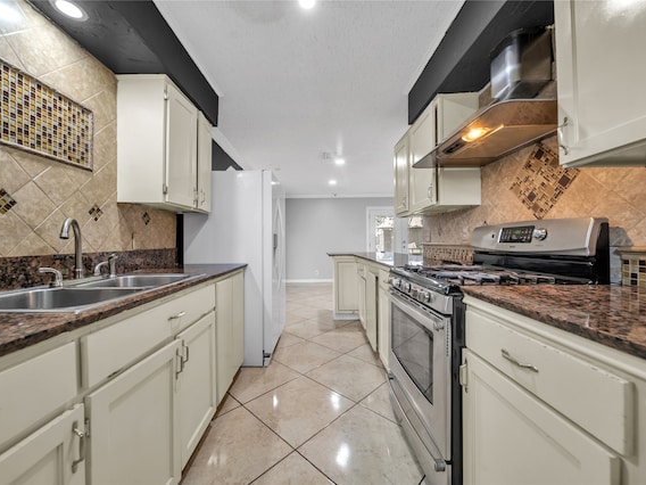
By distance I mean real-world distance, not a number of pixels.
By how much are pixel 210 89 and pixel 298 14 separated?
1093 millimetres

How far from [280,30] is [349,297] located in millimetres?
3044

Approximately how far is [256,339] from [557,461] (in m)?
2.12

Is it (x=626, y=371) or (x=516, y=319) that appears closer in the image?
(x=626, y=371)

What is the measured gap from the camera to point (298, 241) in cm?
731

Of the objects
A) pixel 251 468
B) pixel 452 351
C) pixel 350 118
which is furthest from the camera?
pixel 350 118

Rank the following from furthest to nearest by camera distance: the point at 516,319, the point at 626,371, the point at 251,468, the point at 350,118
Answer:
1. the point at 350,118
2. the point at 251,468
3. the point at 516,319
4. the point at 626,371

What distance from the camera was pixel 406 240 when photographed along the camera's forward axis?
13.5 ft

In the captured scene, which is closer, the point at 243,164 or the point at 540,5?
the point at 540,5

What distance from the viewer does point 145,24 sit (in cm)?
141

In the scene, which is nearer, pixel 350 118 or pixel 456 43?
pixel 456 43

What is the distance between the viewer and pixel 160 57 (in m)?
1.56

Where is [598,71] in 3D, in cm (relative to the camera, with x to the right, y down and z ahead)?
(84, -52, 84)

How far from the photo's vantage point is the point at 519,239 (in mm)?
1448

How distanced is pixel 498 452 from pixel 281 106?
2789 mm

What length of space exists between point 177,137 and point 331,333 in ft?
8.52

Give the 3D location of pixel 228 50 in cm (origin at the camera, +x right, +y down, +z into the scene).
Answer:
(-66, -132, 184)

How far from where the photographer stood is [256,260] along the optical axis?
2.43 metres

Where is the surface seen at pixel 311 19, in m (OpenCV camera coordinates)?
(-0.08, -1.32, 1.59)

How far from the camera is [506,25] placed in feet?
4.42

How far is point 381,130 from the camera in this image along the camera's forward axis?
124 inches

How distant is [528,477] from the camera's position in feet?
2.42

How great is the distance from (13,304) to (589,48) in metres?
2.18
